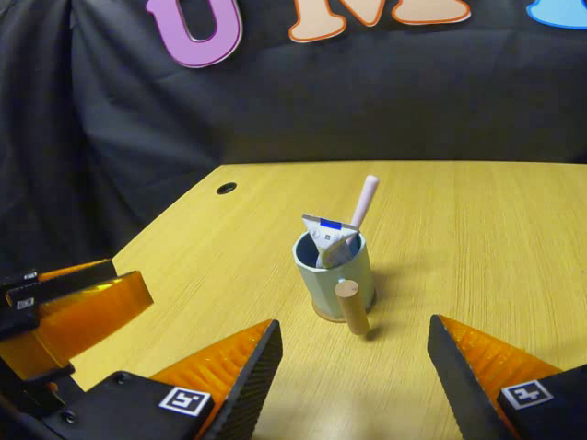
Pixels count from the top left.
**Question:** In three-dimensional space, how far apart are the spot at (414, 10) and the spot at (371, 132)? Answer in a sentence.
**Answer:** The spot at (414, 10) and the spot at (371, 132) are 319 mm apart.

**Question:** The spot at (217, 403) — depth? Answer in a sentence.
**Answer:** In camera coordinates, the spot at (217, 403) has a depth of 79 mm.

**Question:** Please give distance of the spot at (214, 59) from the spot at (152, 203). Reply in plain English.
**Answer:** Straight-line distance, the spot at (214, 59) to the spot at (152, 203): 624 mm.

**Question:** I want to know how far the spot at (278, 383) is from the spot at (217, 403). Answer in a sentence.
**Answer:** The actual distance between the spot at (278, 383) and the spot at (217, 403) is close to 249 mm.

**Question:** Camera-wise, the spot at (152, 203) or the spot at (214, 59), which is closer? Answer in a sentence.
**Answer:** Measured from the camera, the closer of the spot at (152, 203) and the spot at (214, 59) is the spot at (214, 59).

